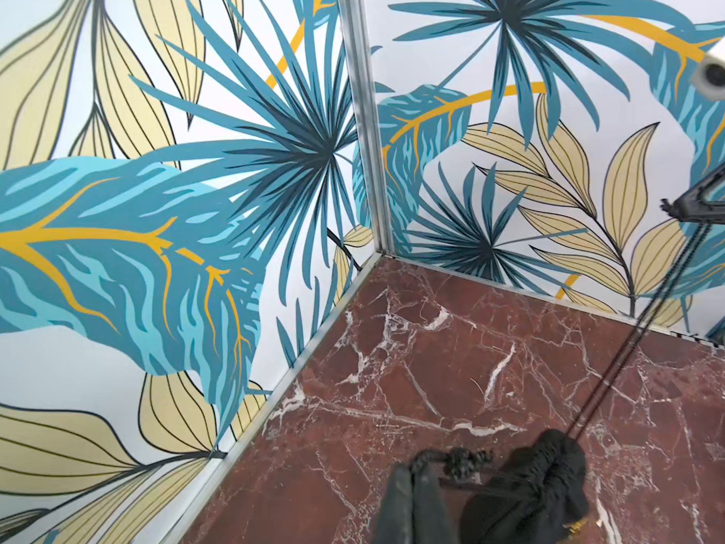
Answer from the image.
Estimate the camera's range to the spot at column 596, row 405. Use metres. Number only. -> 0.539
Is the spot at column 369, row 96 nearer to the camera than the spot at column 564, row 365, or the other way round? -> spot at column 564, row 365
The spot at column 150, row 402 from the spot at column 405, row 364, distance (metres)? Number only. -> 0.378
1 m: is the spot at column 150, row 402 farther than that from the camera? True or false? -> false
